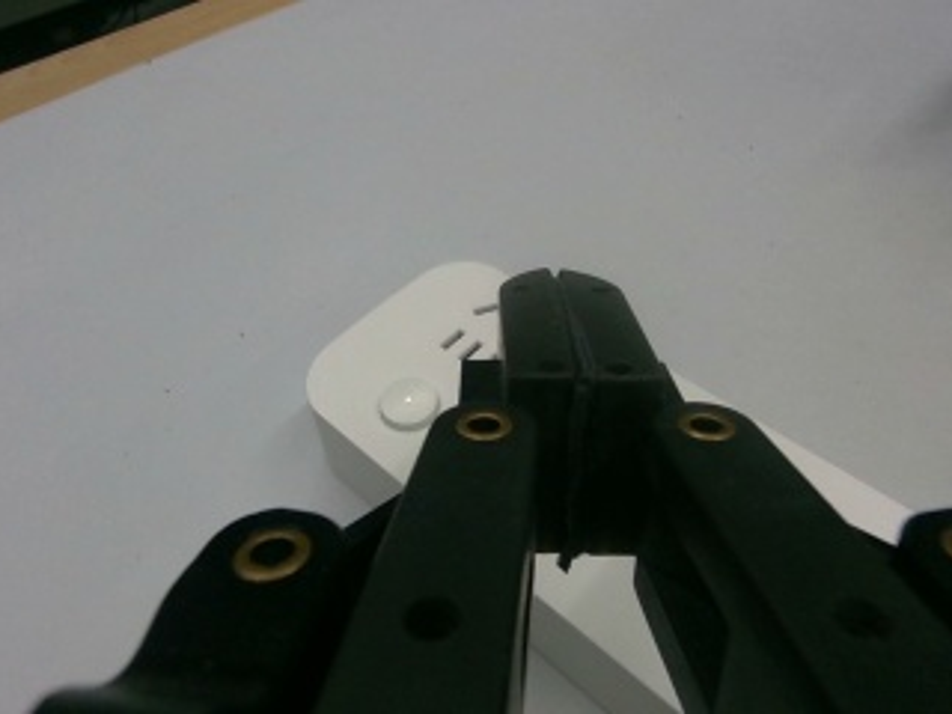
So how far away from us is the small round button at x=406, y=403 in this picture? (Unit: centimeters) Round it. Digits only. 16
